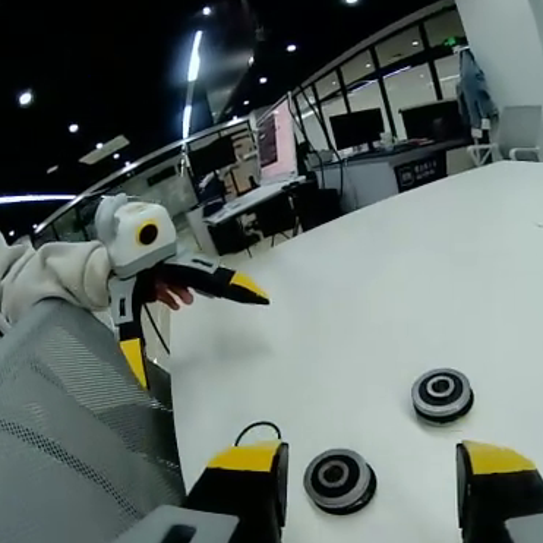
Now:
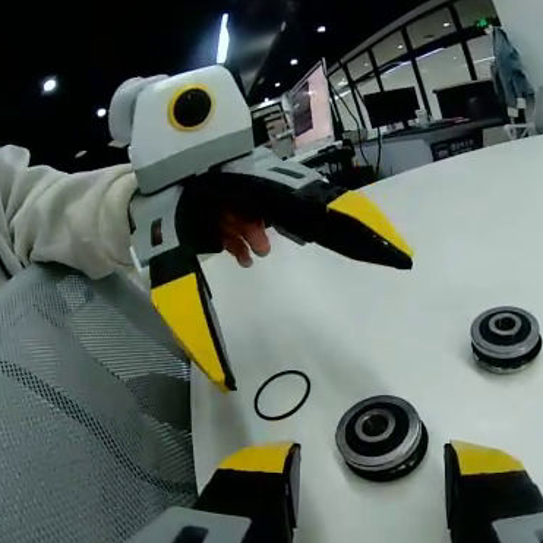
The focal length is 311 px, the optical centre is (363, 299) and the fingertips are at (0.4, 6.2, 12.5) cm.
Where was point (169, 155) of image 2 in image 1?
[134, 259]
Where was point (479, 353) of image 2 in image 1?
[419, 411]
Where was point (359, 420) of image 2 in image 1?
[321, 469]
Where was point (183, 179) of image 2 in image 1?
[140, 271]
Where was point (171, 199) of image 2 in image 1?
[131, 285]
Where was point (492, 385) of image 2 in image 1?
[432, 437]
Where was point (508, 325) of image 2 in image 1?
[443, 387]
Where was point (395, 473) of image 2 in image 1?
[353, 508]
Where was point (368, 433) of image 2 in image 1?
[328, 480]
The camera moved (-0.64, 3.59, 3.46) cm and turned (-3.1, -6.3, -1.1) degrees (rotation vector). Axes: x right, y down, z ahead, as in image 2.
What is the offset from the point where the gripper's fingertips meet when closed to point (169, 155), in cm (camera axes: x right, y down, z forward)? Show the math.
In image 1: (134, 259)
Lens distortion: too large to triangulate
Estimated depth ≈ 13.1 cm
Right of the camera ≈ -10.5 cm
Down from the camera ≈ -7.8 cm
Offset = (right, down, depth) - fingertips = (-10.5, -7.8, 13.1) - (0.4, 6.2, 12.5) = (-10.9, -14.0, 0.6) cm
Between the fingers? no
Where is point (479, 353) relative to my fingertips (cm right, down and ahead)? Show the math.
In image 1: (419, 411)
Lens distortion: too large to triangulate
Estimated depth ≈ 16.6 cm
Right of the camera ≈ 6.6 cm
Down from the camera ≈ 3.1 cm
Offset = (right, down, depth) - fingertips = (6.6, 3.1, 16.6) - (0.4, 6.2, 12.5) = (6.2, -3.1, 4.1) cm
Between the fingers? no
